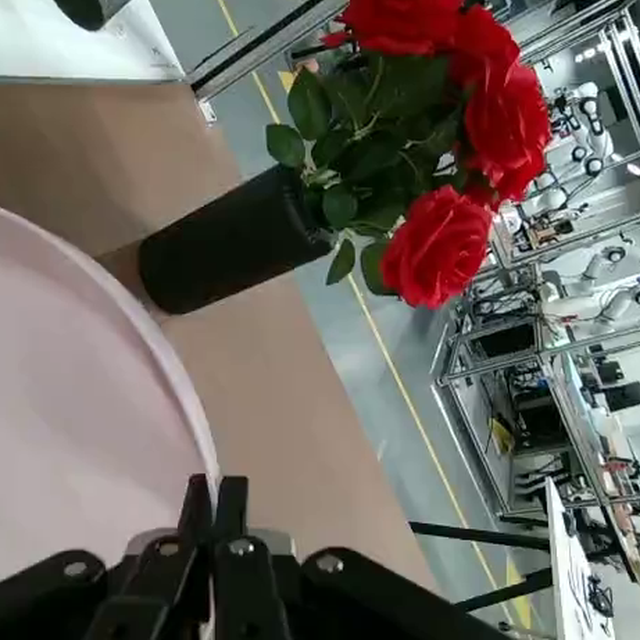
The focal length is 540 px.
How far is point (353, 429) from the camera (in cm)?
84.1
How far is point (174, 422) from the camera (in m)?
0.163
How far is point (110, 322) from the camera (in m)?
0.162
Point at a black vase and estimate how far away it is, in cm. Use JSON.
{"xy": [235, 240], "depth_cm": 50.1}
